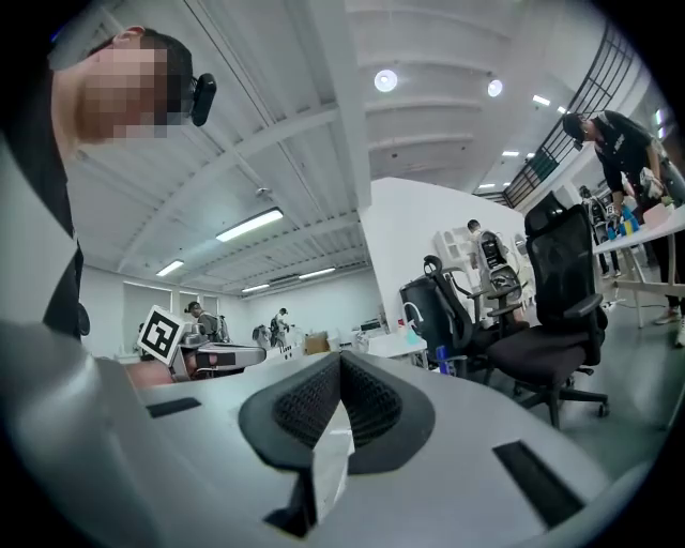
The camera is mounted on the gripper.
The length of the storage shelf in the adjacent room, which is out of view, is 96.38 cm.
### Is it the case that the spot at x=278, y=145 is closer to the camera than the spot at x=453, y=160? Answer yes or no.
yes

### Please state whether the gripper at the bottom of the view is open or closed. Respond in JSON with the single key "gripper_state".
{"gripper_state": "closed"}

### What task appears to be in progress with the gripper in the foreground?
Holding a thin, pale item

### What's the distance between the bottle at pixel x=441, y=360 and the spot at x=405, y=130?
6.63 m

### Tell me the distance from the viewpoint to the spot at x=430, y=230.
3.00 m

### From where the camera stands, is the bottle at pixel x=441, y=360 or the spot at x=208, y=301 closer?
the bottle at pixel x=441, y=360

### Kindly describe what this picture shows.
A fisheye view shows a gripper in the foreground of a bright white indoor workspace, with a person wearing a head-mounted device nearby, black office chairs, tables and several other people in the background.

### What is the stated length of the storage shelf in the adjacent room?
96.38 cm

